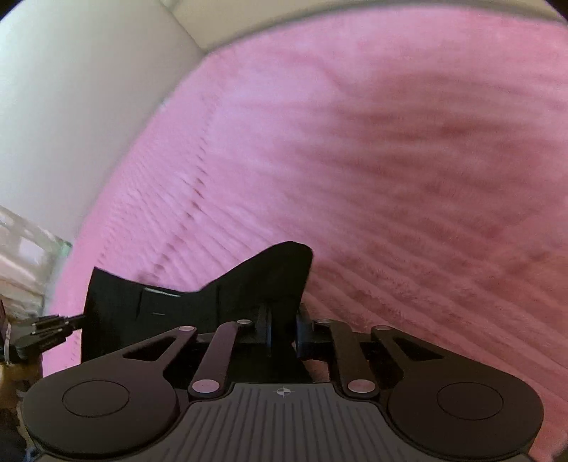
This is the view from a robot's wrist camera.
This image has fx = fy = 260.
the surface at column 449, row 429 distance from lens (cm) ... 3.9
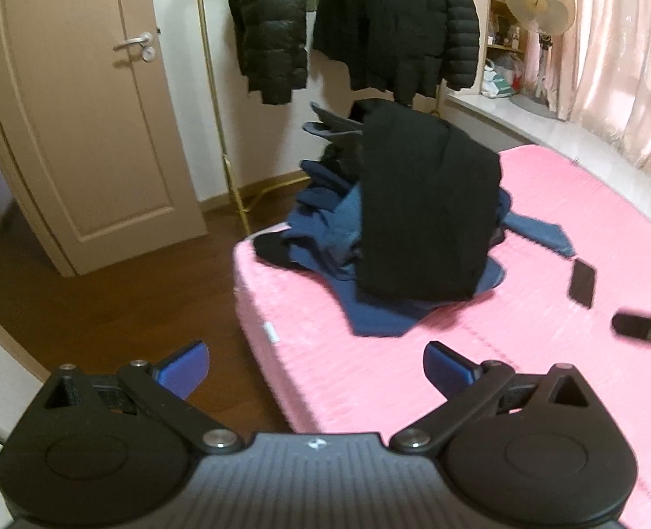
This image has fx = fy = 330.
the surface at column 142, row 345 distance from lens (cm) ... 117.9
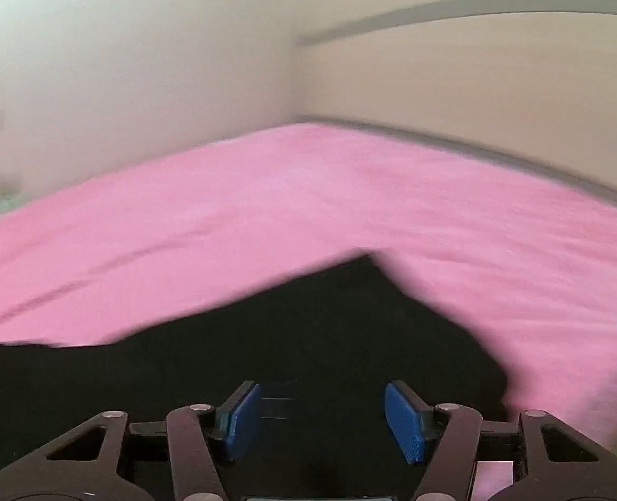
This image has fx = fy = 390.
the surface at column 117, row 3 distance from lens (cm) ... 113.1
